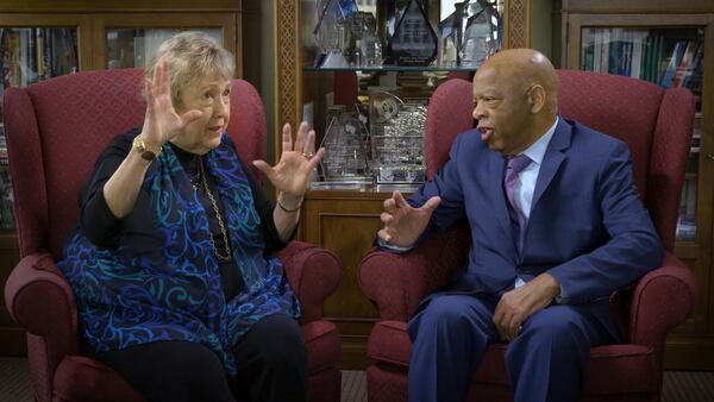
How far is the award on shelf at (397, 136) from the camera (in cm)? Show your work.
Edges: (389, 90), (389, 184)
True size ~ 31.7 cm
Size in the image = 184 - 90 = 94 px
Focal length ~ 1070 px
Depth = focal length * true size / size in the image = 1070 * 31.7 / 94 = 360.8 cm
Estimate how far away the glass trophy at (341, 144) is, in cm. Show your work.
Edges: (355, 106), (355, 180)
True size ~ 25.6 cm
Size in the image = 180 - 106 = 74 px
Depth = focal length * true size / size in the image = 1070 * 25.6 / 74 = 370.2 cm
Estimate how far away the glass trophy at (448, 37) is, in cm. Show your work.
Edges: (447, 0), (447, 66)
True size ~ 23.0 cm
Size in the image = 66 - 0 = 66 px
Depth = focal length * true size / size in the image = 1070 * 23.0 / 66 = 372.9 cm
